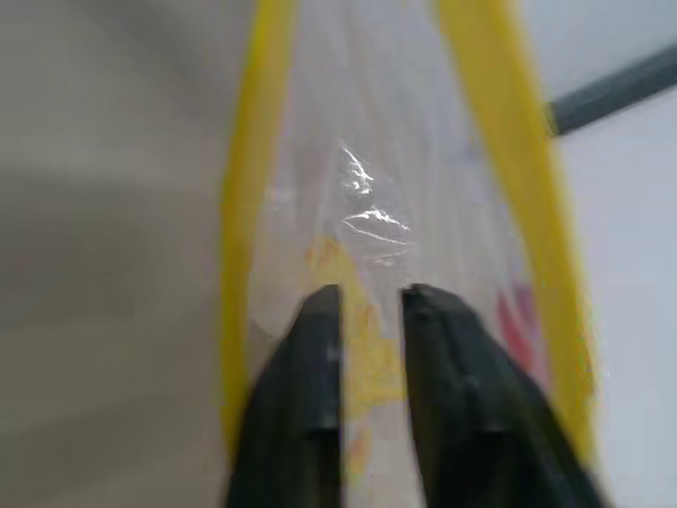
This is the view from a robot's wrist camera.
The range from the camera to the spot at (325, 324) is 76 millimeters.
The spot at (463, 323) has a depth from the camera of 75 millimeters.
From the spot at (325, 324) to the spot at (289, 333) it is 7 millimeters.
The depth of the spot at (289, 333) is 77 millimeters.
